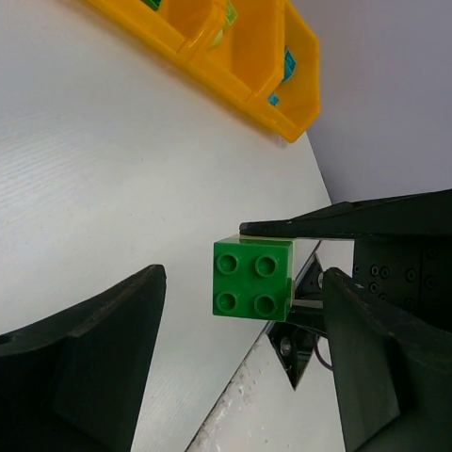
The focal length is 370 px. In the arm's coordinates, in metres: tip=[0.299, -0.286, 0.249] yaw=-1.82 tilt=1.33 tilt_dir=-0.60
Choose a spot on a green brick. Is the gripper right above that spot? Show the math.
Green brick: pixel (253, 282)
Spot straight below the gripper: (241, 273)
Error right in the picture: about 0.003 m
Error up in the picture: about -0.003 m
Picture right, in the arm's axes = (cos(yaw), sin(yaw)) = (cos(-1.82), sin(-1.82)) = (-0.247, -0.969)
Picture up, in the arm's axes = (-sin(yaw), cos(yaw)) = (0.969, -0.247)
Move = error right * picture right + error up * picture up = 0.003 * (-0.247, -0.969) + (-0.003) * (0.969, -0.247) = (-0.004, -0.002) m
Target = tip + move = (0.299, -0.286) + (-0.004, -0.002) = (0.295, -0.288) m
Distance to move = sqrt((-0.004)^2 + (-0.002)^2) = 0.004 m
Lined up (within 0.02 m)? 0.004 < 0.02, so yes
